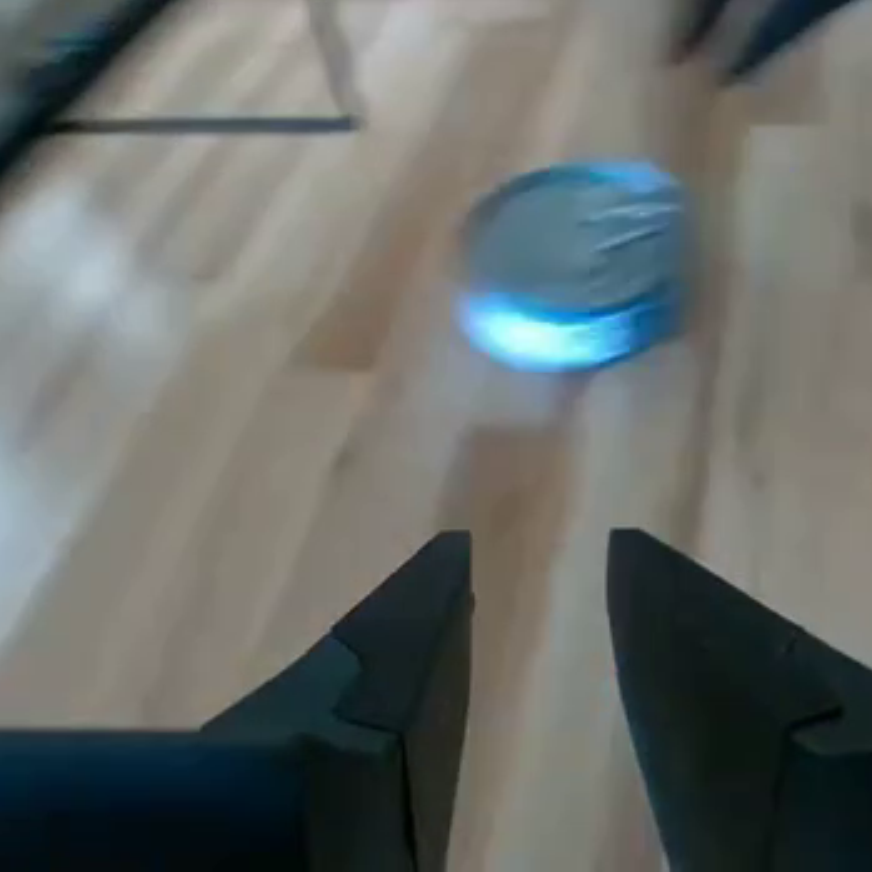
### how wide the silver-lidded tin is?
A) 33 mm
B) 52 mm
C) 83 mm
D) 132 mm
C

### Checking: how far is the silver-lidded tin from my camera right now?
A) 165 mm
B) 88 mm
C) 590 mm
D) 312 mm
D

